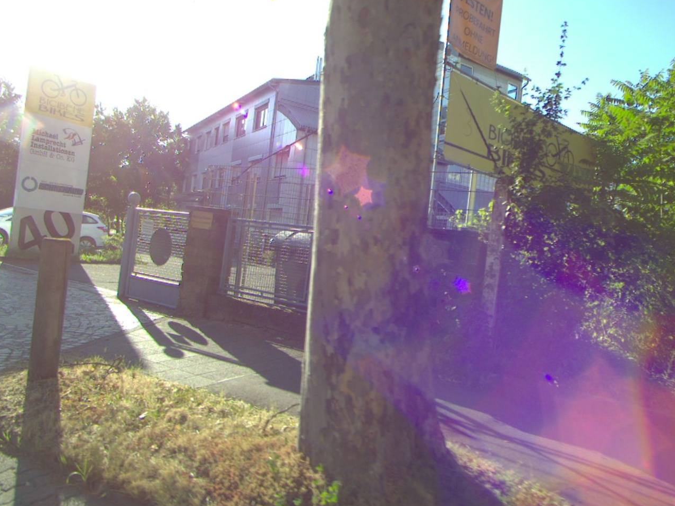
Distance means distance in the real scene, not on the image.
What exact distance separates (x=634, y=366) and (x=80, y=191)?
15.3 m

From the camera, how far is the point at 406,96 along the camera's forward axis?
2.33 m

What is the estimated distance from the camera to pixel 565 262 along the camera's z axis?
210 inches

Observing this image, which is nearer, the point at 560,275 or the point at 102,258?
the point at 560,275

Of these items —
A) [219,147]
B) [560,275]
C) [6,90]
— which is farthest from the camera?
[6,90]

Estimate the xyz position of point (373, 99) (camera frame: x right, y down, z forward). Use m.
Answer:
(0.16, -0.67, 2.34)

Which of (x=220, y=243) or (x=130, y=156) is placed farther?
(x=130, y=156)

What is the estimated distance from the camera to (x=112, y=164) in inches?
1925

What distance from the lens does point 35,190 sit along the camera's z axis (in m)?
15.4

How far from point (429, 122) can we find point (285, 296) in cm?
504

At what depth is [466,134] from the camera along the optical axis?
20.8 ft

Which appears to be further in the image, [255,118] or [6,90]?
[6,90]

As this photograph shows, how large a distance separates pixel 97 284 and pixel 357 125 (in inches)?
398

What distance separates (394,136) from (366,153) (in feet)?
0.49

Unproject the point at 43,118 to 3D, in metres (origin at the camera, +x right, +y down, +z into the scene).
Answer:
(-8.06, -3.58, 15.35)

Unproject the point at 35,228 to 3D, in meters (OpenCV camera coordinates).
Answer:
(-8.35, -0.68, 15.49)

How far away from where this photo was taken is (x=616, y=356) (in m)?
6.82

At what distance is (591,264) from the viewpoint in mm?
5394

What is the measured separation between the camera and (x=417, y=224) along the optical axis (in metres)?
2.43

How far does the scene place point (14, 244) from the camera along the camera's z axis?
15.1m

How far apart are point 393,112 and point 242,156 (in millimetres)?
35821

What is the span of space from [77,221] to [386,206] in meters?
16.0

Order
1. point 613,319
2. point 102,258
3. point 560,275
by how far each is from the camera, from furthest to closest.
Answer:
1. point 102,258
2. point 613,319
3. point 560,275
